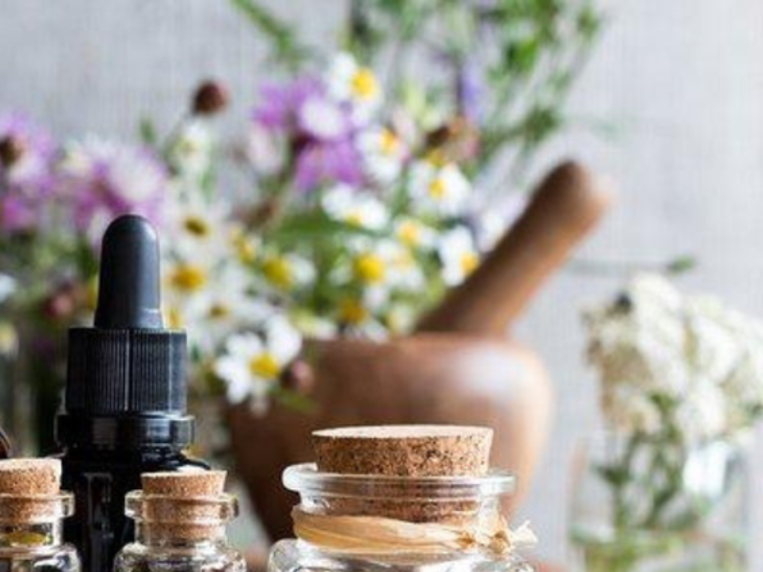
Q: How wide should I open the fingers to get around the black dropper cap seen at (129, 344) in m?
A: 0.021 m
Q: How far away does the black dropper cap seen at (129, 344) sit from the point where this was shot in m?
A: 0.581 m
